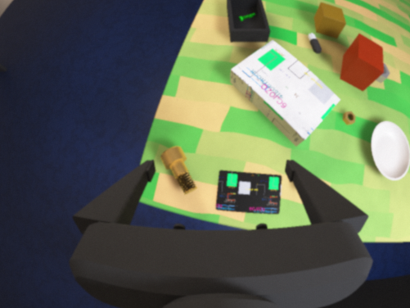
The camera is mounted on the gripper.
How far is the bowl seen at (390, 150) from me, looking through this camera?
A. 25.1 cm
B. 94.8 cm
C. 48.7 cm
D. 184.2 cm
A
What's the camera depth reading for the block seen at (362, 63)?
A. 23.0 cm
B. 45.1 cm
A
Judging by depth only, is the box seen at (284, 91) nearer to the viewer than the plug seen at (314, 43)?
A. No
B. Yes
B
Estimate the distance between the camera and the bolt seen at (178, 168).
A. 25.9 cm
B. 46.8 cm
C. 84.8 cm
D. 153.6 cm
A
